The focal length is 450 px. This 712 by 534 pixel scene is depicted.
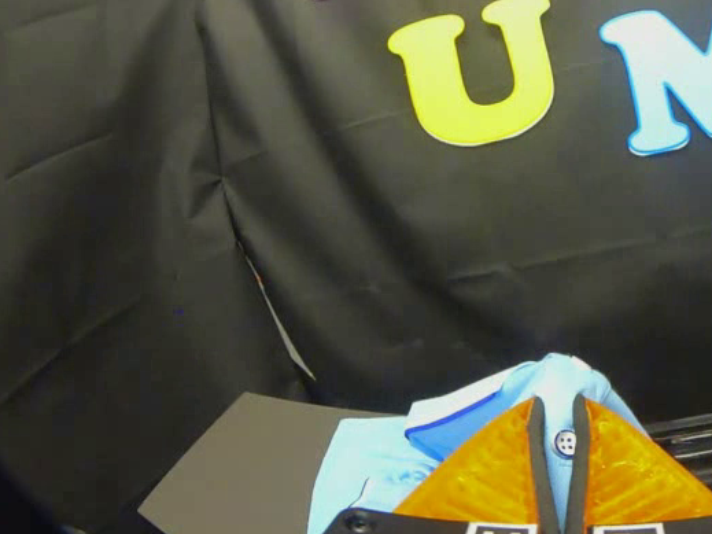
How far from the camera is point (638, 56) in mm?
580

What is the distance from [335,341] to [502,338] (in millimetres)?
391

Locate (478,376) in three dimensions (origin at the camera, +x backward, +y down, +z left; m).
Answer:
(-0.974, 0.288, -0.259)

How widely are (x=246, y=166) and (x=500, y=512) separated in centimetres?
99.9

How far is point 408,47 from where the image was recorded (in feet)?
2.65

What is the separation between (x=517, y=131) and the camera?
761mm

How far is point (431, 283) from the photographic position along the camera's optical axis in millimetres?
948

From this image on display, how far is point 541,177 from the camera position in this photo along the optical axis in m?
0.76

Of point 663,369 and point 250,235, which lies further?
point 250,235

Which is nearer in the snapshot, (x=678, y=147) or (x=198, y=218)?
(x=678, y=147)

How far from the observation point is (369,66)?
2.807 ft

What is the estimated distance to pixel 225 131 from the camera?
3.217 feet

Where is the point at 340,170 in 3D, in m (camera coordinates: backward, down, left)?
(-0.950, -0.227, 0.040)

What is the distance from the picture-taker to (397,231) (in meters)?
0.94

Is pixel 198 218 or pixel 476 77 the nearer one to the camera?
pixel 476 77

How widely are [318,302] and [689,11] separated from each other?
3.344 ft

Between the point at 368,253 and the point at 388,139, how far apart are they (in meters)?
0.28
